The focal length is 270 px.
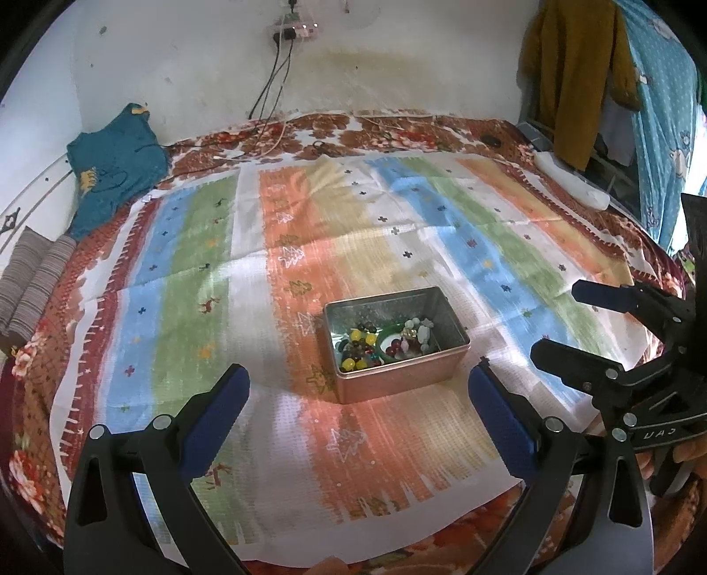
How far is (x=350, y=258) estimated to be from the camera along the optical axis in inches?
17.64

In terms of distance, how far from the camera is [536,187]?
780mm

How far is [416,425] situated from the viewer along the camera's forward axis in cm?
25.7

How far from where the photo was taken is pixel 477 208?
1.959 feet

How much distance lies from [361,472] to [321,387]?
0.354ft

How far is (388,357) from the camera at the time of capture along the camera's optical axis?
1.010 ft

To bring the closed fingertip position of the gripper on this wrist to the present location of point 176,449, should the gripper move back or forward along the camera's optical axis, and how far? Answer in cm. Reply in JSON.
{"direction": "back", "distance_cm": 7.4}

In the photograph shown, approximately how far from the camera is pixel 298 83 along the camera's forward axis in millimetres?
813

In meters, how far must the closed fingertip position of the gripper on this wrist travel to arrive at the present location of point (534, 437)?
0.089

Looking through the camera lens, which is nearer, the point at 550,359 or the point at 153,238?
the point at 550,359

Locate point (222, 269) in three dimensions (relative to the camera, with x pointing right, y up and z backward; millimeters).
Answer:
(-217, 35, -393)

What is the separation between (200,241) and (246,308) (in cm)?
21.4

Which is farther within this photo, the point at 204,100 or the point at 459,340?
the point at 204,100

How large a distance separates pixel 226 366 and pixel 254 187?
477 millimetres

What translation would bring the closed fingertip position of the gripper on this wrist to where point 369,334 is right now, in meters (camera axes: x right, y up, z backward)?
(0.014, -0.016, -0.191)

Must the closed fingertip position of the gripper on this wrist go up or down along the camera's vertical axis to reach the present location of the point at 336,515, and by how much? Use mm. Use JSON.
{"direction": "down", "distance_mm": 162}

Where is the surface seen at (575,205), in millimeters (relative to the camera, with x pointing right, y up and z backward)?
(795, 316, -721)

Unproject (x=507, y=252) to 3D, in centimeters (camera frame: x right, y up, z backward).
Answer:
(30.3, 7.9, -48.7)

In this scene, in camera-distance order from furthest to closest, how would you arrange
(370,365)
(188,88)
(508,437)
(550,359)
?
(188,88) > (370,365) > (550,359) > (508,437)

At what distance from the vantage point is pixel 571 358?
0.098m

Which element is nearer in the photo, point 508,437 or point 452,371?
point 508,437

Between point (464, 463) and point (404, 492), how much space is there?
0.066 meters

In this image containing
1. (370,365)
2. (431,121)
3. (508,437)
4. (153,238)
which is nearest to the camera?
(508,437)

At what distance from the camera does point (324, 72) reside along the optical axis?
2.638ft

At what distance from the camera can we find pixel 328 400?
28.2 centimetres

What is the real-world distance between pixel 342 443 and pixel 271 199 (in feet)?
1.695

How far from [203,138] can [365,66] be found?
0.704 m
